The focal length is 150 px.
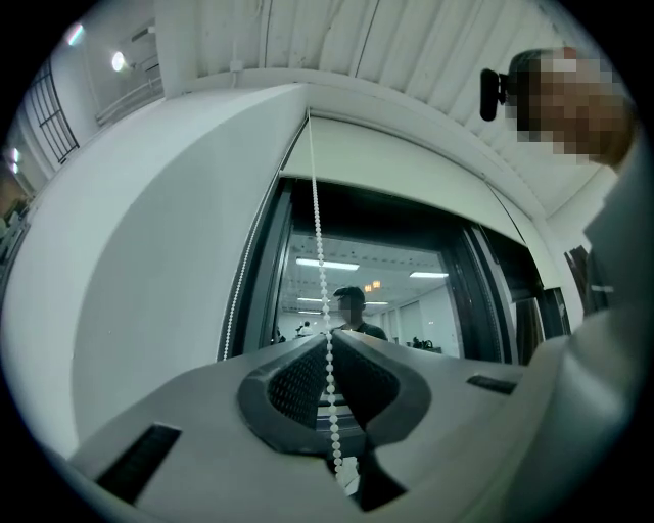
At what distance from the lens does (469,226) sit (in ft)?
1.909

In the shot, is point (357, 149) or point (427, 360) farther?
point (357, 149)

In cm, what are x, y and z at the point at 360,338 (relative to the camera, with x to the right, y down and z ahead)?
(2.1, 5.1, 9.1)

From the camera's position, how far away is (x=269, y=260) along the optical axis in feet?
1.157

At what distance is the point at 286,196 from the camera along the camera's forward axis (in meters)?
0.462

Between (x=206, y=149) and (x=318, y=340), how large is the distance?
0.820ft

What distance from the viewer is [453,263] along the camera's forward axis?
61.7 centimetres

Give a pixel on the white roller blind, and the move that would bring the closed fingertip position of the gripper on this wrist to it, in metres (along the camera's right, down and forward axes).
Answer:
[409, 169], offset (0.386, -0.486, 0.515)

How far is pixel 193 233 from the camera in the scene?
15.8 centimetres

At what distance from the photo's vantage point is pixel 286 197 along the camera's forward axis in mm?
459

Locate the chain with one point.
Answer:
(320,245)

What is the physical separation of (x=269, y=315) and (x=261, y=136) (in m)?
0.417

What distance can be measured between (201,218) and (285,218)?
0.893 feet

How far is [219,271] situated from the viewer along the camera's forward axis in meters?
0.232

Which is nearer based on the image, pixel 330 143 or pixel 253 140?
pixel 253 140

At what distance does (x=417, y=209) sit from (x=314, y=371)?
0.698 metres

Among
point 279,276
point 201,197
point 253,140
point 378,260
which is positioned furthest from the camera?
point 378,260

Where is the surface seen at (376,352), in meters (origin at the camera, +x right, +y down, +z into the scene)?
(0.026, 0.049, 0.071)

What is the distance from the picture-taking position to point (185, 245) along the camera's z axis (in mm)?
145
